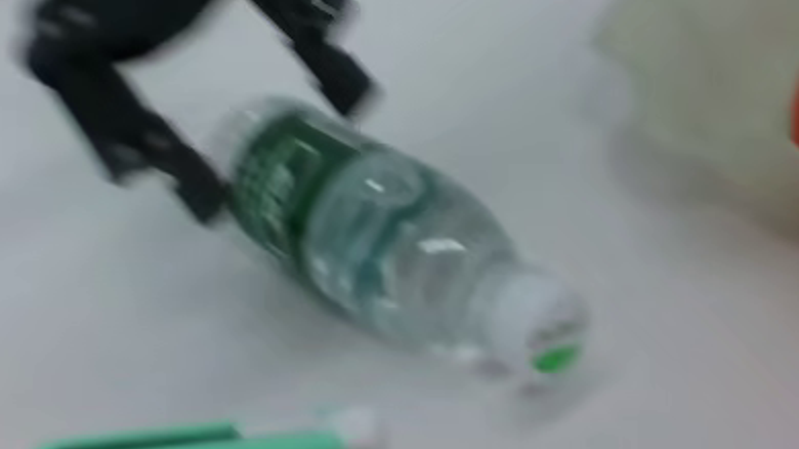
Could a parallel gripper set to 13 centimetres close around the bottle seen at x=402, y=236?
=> Yes
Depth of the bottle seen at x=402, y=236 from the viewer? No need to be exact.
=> 17 inches from the camera.
